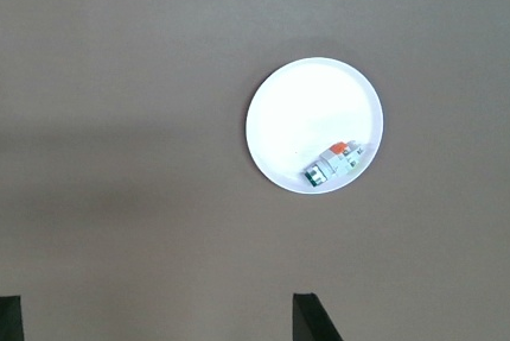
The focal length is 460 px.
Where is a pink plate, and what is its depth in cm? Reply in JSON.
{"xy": [292, 103], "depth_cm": 62.1}
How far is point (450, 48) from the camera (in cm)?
61.5
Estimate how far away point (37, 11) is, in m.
0.603
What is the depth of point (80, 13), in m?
0.605
